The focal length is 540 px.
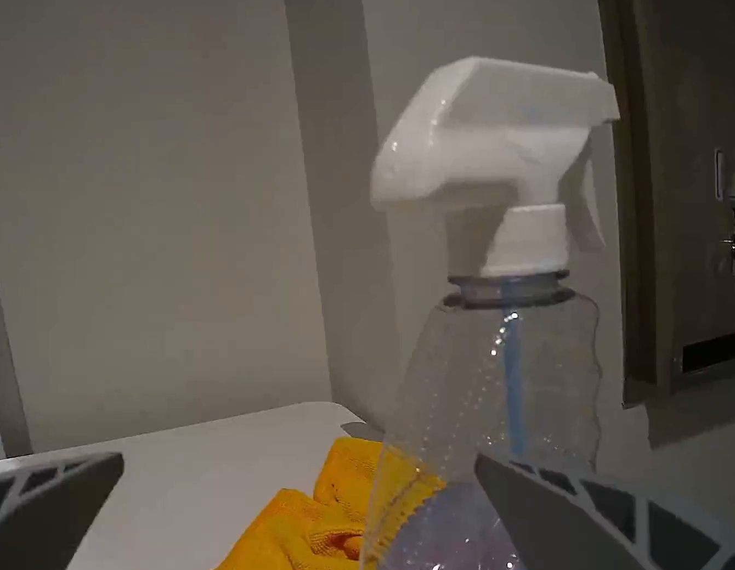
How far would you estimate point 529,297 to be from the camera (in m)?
0.134

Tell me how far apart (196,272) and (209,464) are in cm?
28.2

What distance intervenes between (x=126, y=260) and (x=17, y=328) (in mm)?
172

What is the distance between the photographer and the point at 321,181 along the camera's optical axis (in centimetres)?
69.2

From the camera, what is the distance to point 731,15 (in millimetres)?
599

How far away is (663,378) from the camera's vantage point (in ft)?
1.984

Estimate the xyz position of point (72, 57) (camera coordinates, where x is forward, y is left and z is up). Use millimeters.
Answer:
(633, 375, 300)

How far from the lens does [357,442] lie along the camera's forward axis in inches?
17.85

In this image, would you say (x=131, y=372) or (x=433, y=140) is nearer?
(x=433, y=140)

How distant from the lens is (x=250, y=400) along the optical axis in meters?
0.750

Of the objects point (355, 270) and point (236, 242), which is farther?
point (236, 242)

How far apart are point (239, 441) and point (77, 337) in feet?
0.904

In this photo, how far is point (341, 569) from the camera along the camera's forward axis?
1.022ft

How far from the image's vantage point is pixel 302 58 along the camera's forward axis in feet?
2.244

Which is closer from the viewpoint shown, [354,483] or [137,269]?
[354,483]

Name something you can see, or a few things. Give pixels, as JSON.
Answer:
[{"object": "bottle", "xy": [469, 530]}]

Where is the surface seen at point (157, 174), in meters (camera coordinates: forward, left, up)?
(0.683, 0.275, 0.150)

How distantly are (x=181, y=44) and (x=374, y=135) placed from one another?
349mm
